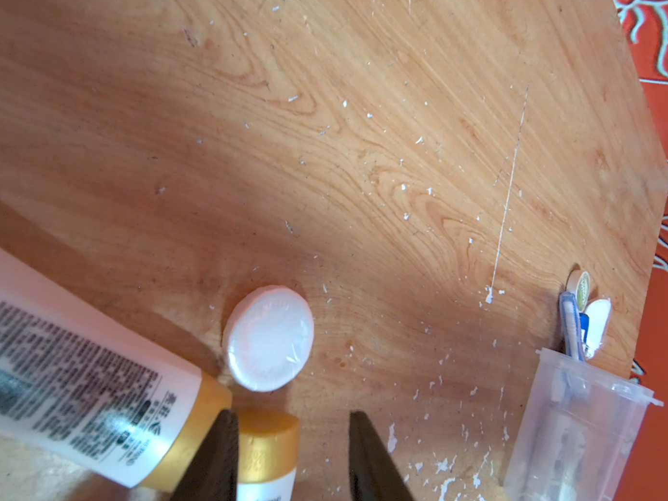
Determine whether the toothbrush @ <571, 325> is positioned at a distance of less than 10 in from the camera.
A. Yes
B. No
B
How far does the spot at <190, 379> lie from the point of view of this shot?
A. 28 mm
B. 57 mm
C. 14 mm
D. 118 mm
D
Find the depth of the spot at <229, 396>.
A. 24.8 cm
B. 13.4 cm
B
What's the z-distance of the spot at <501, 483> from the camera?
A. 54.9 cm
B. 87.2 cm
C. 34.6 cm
C
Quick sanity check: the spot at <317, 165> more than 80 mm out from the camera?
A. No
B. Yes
B
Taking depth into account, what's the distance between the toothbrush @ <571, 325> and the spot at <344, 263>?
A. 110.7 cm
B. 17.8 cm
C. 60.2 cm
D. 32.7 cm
D
